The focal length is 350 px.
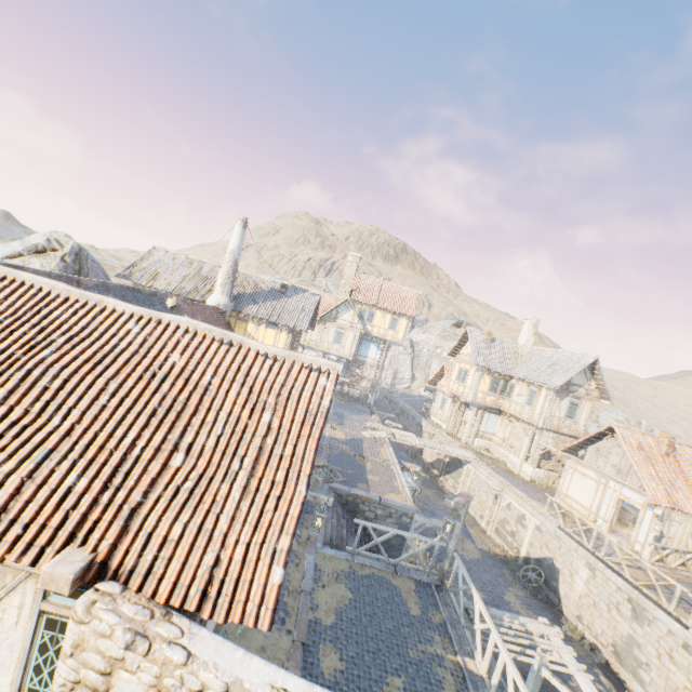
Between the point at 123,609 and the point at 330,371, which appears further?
the point at 330,371

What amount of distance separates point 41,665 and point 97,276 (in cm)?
2152

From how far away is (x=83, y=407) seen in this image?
5.53m

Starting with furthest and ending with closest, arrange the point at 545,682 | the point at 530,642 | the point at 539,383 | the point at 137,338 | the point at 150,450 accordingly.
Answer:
1. the point at 539,383
2. the point at 545,682
3. the point at 530,642
4. the point at 137,338
5. the point at 150,450

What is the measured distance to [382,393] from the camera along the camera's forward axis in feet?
165

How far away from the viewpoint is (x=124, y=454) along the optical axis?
5219 mm

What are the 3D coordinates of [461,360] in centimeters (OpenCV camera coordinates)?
(1046, 133, 3142)

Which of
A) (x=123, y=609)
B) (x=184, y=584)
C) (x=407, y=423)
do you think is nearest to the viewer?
(x=123, y=609)

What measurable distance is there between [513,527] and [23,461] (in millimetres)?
23494

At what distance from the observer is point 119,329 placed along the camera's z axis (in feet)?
21.9

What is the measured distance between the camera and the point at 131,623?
3830 mm

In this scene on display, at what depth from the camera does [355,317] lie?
1389 inches

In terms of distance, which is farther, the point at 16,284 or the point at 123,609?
the point at 16,284

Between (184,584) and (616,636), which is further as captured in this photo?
(616,636)

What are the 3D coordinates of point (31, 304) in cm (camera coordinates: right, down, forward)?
(-598, -79, 659)

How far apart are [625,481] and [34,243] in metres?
35.1

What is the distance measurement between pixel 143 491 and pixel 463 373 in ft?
95.1

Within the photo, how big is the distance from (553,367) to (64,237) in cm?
3382

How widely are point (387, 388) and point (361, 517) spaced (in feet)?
110

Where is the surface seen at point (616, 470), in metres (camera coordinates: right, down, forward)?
(15.13, 6.98, 19.33)

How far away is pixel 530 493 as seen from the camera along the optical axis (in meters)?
22.3

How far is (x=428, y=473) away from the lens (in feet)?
97.9

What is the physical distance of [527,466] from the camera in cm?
2550
